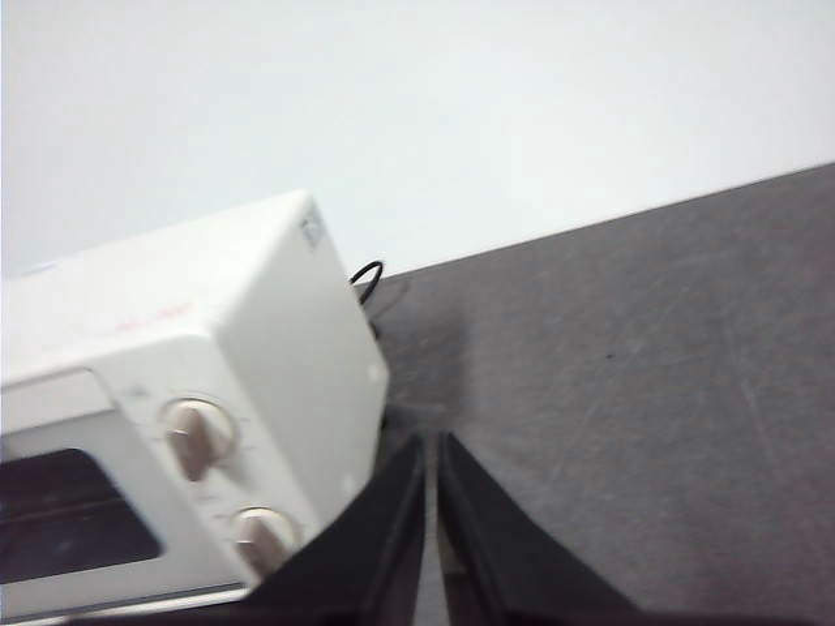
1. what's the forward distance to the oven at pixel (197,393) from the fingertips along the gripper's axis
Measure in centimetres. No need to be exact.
14 centimetres.
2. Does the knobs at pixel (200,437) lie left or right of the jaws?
Left, as far as I can tell.
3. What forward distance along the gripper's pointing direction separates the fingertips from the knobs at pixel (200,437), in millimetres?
134 millimetres from the fingertips.
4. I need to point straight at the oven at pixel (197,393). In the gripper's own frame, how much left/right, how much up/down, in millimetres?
It's 108 millimetres left and 63 millimetres down in the gripper's frame.
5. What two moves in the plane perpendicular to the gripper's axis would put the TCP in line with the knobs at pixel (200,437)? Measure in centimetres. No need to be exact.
Move 11 centimetres left and 8 centimetres down.
